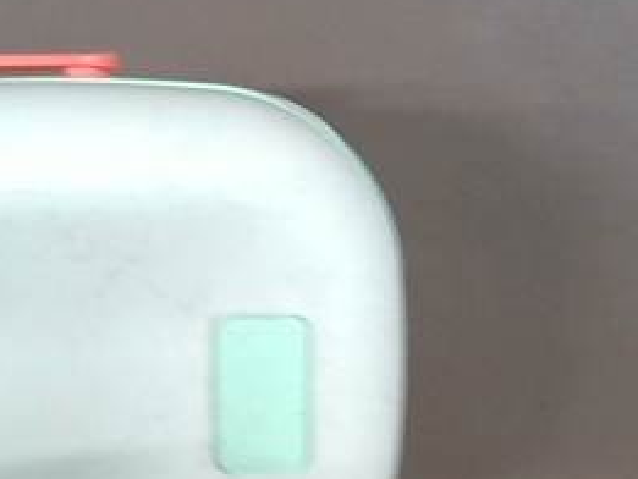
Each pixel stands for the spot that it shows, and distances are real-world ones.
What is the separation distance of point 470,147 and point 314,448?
20.7 centimetres

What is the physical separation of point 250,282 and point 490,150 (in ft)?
0.679

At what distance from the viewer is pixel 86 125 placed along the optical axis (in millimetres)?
251

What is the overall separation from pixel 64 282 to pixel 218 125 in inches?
2.24

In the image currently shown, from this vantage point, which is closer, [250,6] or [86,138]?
[86,138]

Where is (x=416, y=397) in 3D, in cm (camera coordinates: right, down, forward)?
(4.7, 7.5, 44.5)

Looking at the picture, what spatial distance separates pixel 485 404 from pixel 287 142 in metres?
0.233

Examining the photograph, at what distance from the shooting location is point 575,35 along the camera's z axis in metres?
0.416

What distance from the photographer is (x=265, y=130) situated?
255 millimetres

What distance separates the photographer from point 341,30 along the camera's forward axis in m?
0.419

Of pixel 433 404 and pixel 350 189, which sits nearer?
pixel 350 189

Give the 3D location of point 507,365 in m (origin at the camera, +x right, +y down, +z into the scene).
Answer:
(0.089, 0.060, 0.442)

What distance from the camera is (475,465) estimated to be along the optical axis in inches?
17.72

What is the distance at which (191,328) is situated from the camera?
0.251m

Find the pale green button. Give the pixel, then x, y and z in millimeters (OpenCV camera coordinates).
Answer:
(260, 392), at (-15, 41, 254)

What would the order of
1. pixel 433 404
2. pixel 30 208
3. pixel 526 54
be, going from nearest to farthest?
pixel 30 208, pixel 526 54, pixel 433 404

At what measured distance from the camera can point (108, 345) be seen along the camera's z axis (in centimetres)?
25.1

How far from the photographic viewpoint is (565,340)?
17.27 inches
